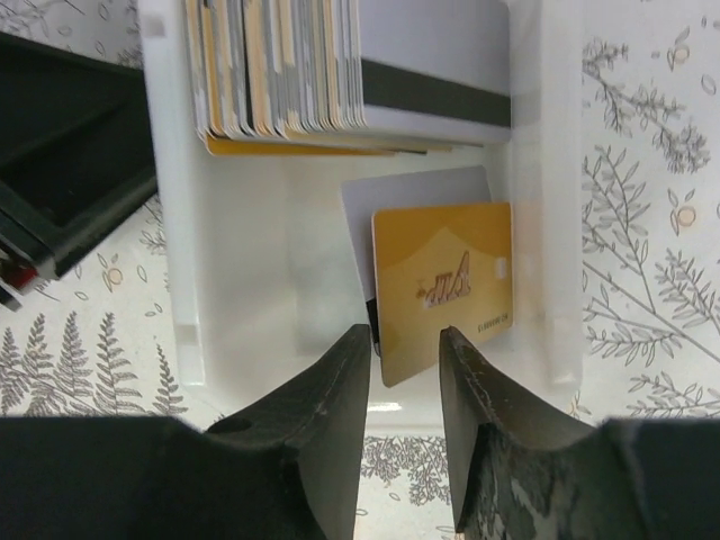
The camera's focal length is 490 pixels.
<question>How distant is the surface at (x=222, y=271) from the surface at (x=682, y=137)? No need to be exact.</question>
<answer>About 0.18 m</answer>
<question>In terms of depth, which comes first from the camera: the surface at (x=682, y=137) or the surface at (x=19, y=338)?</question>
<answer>The surface at (x=682, y=137)</answer>
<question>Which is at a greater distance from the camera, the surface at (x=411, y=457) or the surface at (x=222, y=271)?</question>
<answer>The surface at (x=411, y=457)</answer>
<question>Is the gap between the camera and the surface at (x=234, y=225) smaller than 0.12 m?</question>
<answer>No</answer>
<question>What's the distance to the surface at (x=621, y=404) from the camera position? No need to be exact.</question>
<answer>About 0.20 m</answer>
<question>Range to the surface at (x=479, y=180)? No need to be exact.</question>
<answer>About 0.19 m</answer>
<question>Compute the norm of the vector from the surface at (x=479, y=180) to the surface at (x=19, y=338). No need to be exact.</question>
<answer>About 0.24 m</answer>
